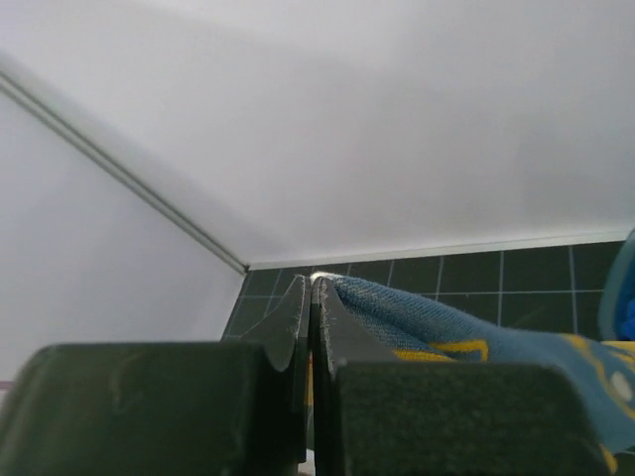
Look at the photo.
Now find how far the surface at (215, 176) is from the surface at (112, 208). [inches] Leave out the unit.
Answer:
9.8
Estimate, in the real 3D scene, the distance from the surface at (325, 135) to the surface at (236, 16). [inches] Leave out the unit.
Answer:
8.2
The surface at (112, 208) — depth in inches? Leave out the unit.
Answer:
32.9
